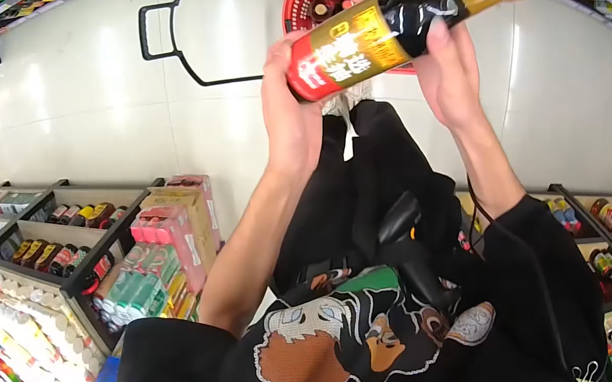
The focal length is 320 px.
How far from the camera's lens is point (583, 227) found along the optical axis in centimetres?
106.0

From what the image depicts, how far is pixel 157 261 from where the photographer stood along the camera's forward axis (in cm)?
100.0

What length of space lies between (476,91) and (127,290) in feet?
3.52

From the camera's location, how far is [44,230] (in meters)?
1.15

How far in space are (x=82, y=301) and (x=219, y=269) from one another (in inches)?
33.98

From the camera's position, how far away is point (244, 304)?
387 millimetres

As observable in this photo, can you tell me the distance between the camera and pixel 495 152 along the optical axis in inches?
11.20

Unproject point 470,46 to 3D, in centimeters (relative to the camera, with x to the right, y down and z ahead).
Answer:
(14.7, -12.8, 23.3)

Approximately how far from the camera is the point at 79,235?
3.818 feet

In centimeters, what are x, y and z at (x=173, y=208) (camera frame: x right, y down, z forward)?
(-52.4, 6.8, 117.3)

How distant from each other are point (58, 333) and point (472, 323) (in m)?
1.13

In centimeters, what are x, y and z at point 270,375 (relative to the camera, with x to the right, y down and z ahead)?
(-2.6, 14.1, 21.2)

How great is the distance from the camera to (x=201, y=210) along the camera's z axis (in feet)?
4.08

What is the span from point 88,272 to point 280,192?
97.4 cm

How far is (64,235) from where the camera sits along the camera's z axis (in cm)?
115.0

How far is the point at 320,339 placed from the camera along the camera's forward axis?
0.24 m
